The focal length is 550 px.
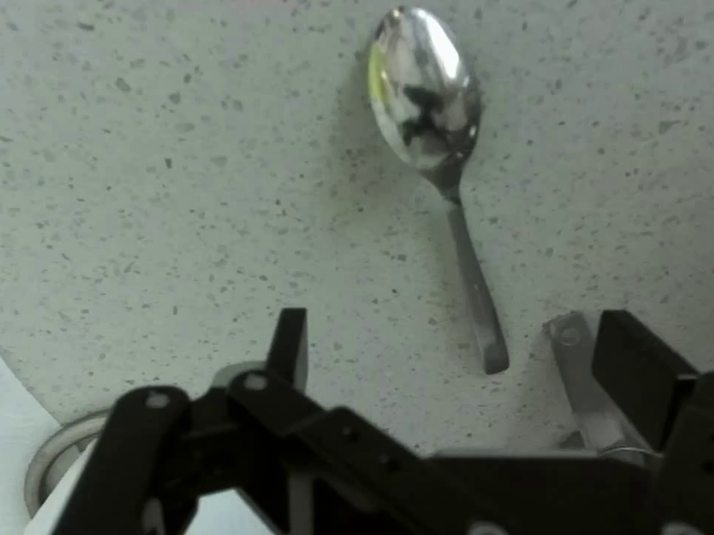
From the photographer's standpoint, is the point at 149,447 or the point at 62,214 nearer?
the point at 149,447

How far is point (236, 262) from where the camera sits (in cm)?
20.8

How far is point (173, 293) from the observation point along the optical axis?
0.213m

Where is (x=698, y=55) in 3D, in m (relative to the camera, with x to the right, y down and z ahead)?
(0.112, -0.070, 0.182)

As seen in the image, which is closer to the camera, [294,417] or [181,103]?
[294,417]

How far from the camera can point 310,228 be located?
203 mm

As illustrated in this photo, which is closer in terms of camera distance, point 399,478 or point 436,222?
point 399,478

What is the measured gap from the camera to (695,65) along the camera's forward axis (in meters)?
0.184

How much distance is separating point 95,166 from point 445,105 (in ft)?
0.384

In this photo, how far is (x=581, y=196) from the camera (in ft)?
0.681

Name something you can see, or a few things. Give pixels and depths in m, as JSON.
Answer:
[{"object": "silver spoon", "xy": [476, 276], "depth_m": 0.217}, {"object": "flat grey handle", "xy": [574, 365], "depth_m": 0.244}, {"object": "speckled kitchen counter", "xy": [165, 186], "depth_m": 0.188}]

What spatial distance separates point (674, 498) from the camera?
0.075 meters

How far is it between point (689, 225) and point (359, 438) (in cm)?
19.1

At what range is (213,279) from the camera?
0.211 metres

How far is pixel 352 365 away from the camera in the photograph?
0.244 m

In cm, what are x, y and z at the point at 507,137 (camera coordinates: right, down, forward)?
(5.2, -4.5, 19.1)

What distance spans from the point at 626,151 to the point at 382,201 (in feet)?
0.294

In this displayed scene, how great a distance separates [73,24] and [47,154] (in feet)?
0.143
